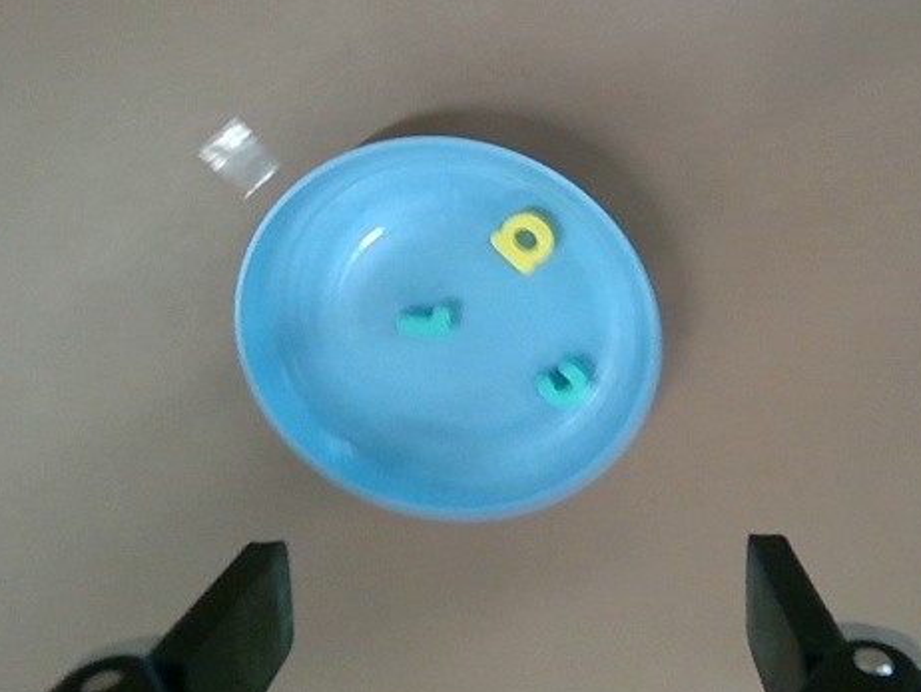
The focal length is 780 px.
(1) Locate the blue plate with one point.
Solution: (327, 375)
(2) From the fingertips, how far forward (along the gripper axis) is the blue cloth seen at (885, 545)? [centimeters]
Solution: I can't answer that: there isn't a blue cloth in the photo.
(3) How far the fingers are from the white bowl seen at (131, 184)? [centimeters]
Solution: I can't see the white bowl here.
